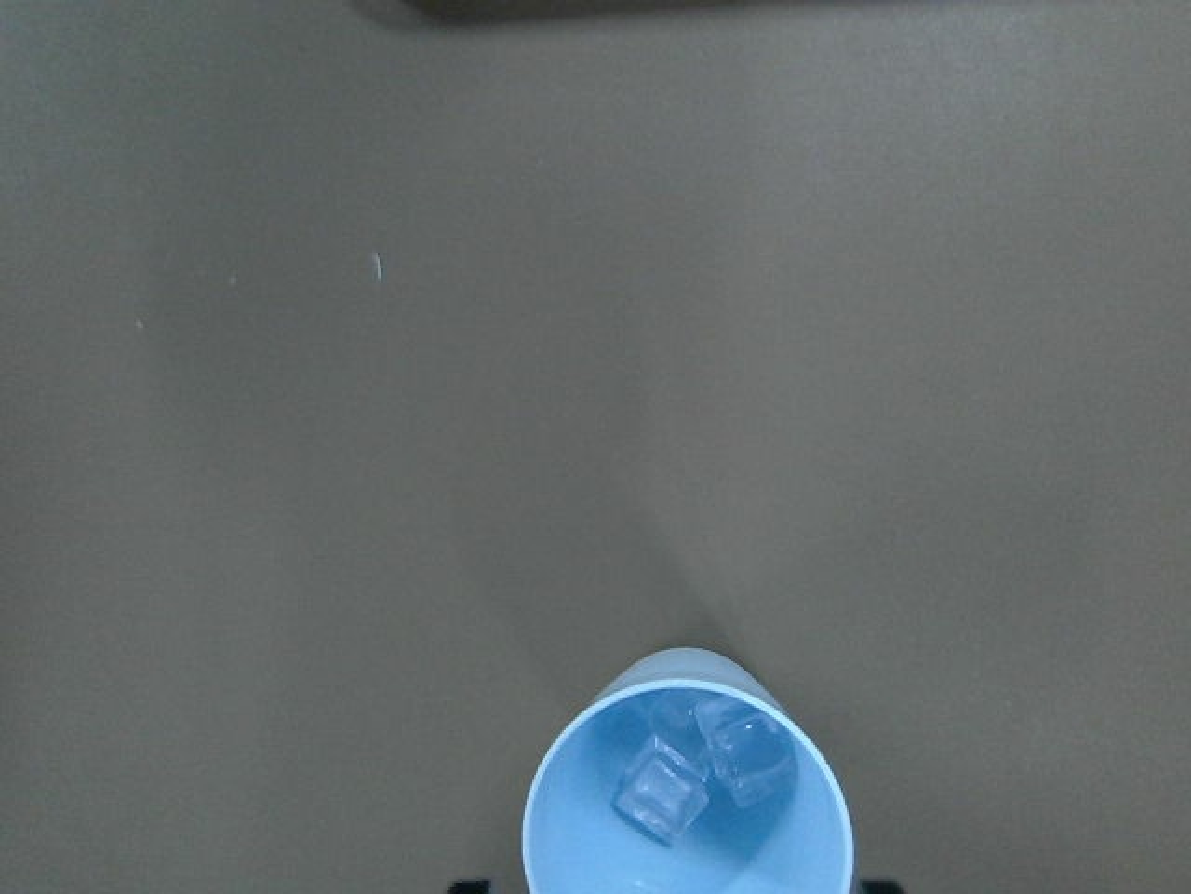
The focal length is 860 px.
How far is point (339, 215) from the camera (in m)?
0.296
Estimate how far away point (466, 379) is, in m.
0.290
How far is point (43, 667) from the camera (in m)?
0.306
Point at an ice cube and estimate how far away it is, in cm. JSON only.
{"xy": [663, 786], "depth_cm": 27.2}
